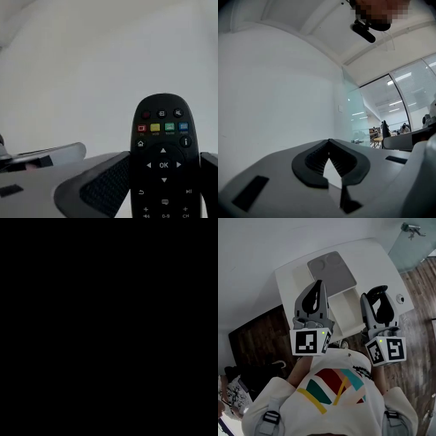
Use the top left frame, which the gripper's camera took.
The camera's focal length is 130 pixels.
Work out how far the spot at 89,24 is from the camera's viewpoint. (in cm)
81 cm
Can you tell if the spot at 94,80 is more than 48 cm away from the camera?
yes
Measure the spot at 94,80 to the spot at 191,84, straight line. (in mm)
485 mm
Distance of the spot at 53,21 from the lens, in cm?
98 cm
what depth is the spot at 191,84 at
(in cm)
51 cm
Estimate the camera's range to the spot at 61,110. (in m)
0.78 m
